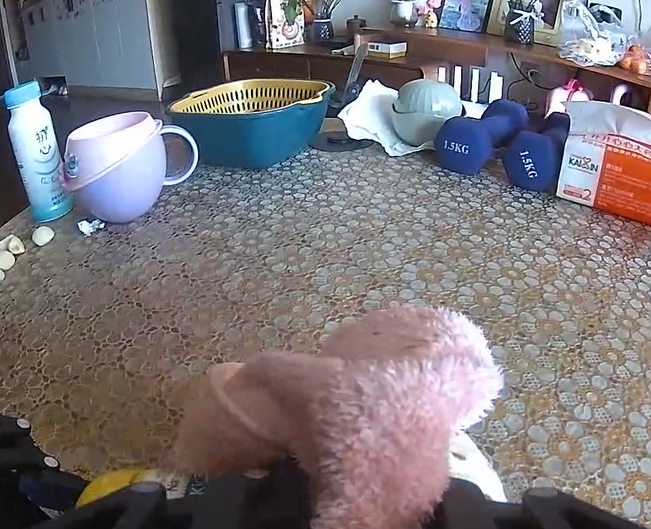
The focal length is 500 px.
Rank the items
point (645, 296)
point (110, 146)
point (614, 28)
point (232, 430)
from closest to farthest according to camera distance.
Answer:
1. point (232, 430)
2. point (645, 296)
3. point (110, 146)
4. point (614, 28)

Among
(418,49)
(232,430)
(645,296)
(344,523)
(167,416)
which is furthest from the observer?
(418,49)

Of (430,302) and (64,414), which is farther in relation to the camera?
(430,302)

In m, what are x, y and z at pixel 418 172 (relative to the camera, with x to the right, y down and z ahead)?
(0.099, -0.101, 0.534)

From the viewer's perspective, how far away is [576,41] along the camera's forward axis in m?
1.356

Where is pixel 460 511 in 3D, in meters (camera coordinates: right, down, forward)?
(0.023, 0.042, 0.077)

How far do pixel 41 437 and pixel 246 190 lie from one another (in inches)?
12.75

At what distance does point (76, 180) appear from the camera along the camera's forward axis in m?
0.418

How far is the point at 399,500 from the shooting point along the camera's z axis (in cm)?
8.5

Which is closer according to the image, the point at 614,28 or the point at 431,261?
the point at 431,261

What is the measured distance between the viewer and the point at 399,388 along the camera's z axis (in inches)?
3.86

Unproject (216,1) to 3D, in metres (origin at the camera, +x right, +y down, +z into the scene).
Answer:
(-0.554, -1.351, 2.282)

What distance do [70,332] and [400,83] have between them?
1.798 metres

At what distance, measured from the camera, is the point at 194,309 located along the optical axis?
347mm

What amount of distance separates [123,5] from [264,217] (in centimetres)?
312.4

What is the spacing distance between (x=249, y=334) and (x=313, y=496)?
0.239 meters

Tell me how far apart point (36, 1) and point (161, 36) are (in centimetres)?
208.5

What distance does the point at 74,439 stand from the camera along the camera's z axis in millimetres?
251

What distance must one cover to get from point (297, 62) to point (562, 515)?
2308 millimetres

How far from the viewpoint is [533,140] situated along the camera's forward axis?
473mm

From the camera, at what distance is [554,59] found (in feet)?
4.733

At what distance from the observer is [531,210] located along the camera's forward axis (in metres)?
0.459

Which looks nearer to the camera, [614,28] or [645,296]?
[645,296]
